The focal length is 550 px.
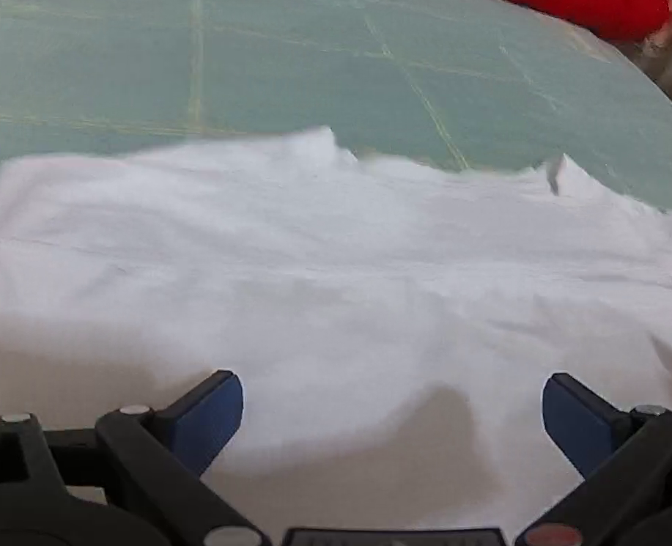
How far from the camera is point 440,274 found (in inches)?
7.91

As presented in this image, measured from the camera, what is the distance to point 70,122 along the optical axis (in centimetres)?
22.2

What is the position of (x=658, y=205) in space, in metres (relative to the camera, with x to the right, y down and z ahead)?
(0.230, -0.047, 0.338)

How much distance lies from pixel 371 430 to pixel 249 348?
0.141 ft

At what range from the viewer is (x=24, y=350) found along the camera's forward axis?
0.14 meters

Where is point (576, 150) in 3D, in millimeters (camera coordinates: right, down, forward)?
(169, -87, 352)

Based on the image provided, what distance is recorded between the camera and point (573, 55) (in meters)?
0.52

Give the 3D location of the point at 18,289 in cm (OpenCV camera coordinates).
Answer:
(-10.3, 0.6, 15.4)

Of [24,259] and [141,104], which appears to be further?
[141,104]

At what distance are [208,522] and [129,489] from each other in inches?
0.82

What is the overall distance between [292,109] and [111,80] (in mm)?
99

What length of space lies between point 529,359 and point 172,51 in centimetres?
24.8

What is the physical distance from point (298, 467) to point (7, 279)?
11.0 cm

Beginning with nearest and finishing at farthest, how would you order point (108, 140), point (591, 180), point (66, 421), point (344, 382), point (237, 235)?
point (66, 421), point (344, 382), point (237, 235), point (108, 140), point (591, 180)

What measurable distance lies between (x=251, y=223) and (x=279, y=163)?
0.121ft

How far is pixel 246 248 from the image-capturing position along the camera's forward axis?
18.7 centimetres

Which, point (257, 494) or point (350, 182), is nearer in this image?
point (257, 494)

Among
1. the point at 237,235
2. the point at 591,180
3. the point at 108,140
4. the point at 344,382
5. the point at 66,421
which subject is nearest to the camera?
the point at 66,421

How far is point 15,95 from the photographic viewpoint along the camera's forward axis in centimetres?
22.2

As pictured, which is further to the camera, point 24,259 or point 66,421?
point 24,259

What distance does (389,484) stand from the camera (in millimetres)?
145

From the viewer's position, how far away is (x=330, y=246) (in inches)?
7.76

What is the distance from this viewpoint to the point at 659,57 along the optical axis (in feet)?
5.62
